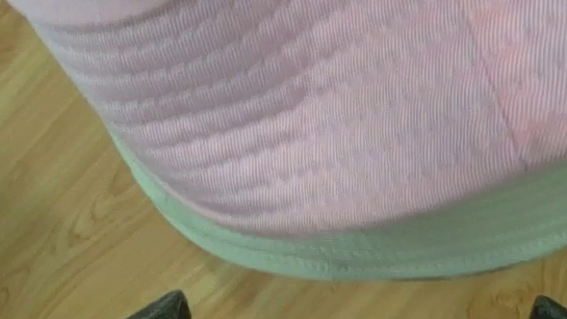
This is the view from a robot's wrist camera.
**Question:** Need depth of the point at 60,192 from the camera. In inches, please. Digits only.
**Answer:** 16.7

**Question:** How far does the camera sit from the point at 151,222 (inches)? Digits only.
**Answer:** 15.1

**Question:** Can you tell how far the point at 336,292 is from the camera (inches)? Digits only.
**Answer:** 12.5

